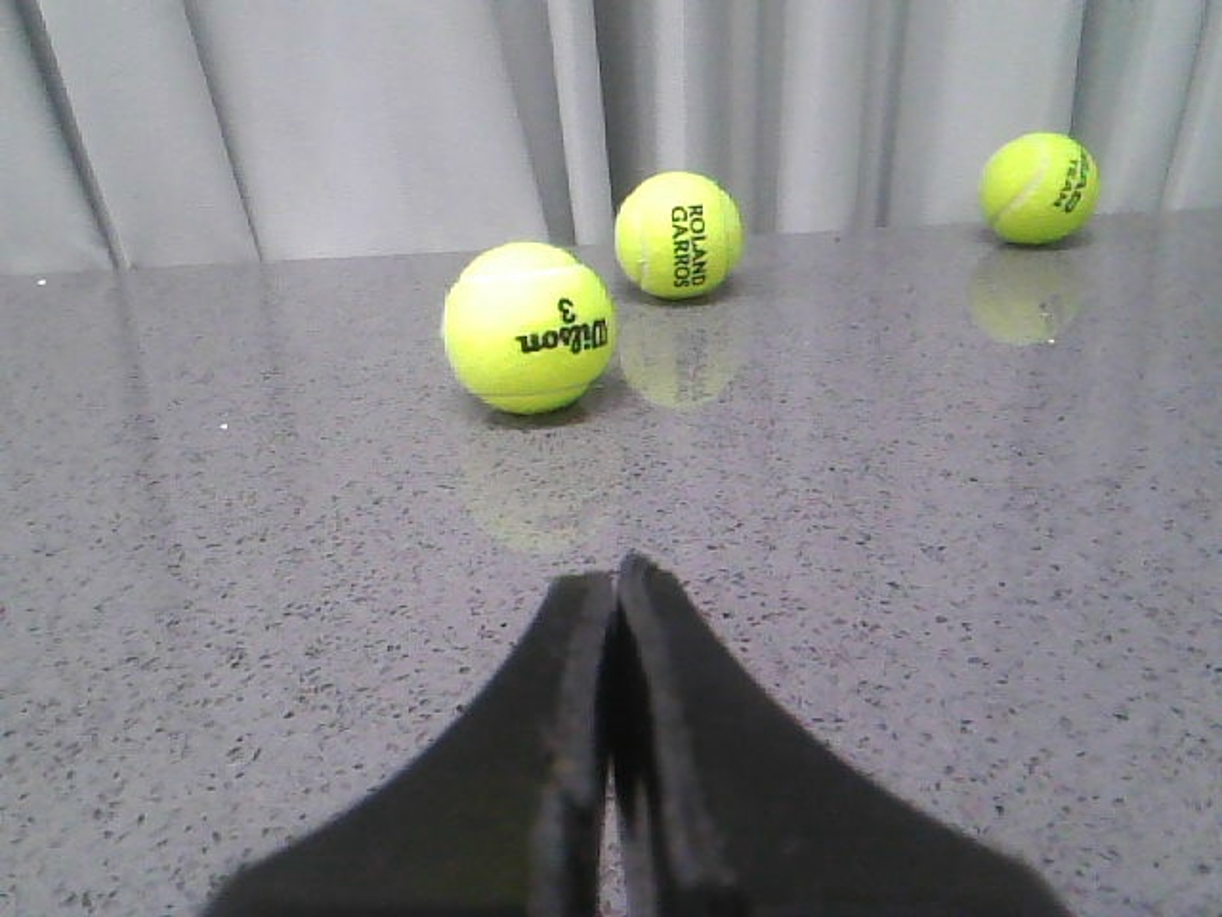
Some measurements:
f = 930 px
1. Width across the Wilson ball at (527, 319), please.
0.066m
